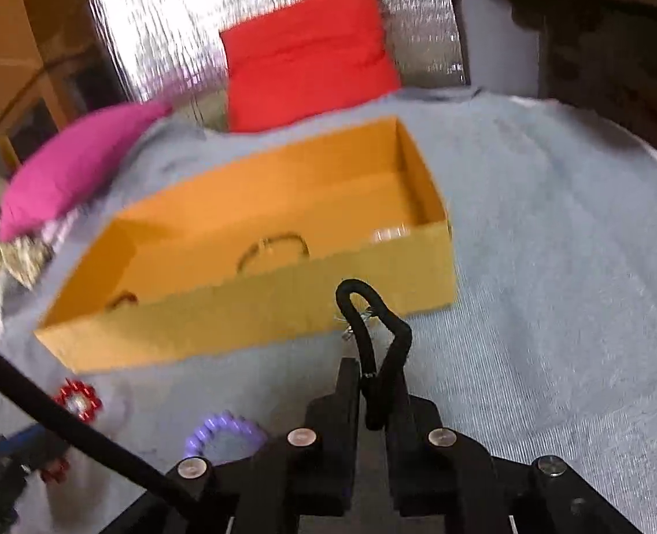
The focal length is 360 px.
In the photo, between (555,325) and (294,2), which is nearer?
(555,325)

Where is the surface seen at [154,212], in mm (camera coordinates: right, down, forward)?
(-213, -67, 392)

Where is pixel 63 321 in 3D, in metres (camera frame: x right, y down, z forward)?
(-0.273, 0.052, 0.287)

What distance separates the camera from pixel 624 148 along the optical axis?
11.19 inches

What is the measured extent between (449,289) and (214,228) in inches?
11.25

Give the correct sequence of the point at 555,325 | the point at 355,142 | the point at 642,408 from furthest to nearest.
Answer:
the point at 355,142
the point at 555,325
the point at 642,408

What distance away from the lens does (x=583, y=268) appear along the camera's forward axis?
0.19 metres

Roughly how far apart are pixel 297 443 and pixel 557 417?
0.450 feet

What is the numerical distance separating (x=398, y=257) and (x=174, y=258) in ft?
0.93

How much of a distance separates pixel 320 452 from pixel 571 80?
101.6 centimetres

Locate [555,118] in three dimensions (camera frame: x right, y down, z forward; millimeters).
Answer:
(286, -196, 360)

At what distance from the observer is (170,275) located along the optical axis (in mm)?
349

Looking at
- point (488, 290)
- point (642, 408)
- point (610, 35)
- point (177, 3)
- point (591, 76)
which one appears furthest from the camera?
point (177, 3)

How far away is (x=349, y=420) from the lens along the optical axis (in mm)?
86

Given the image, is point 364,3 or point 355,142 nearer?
point 355,142

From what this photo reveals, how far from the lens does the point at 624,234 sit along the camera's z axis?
0.20m

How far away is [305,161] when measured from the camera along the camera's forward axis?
0.35 m

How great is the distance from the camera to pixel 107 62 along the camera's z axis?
824mm

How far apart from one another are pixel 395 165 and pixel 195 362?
26.4cm

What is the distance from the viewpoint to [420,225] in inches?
10.60

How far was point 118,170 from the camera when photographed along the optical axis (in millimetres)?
599

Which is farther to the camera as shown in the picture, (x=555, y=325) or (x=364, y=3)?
(x=364, y=3)

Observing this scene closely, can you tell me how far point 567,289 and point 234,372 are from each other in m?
0.22
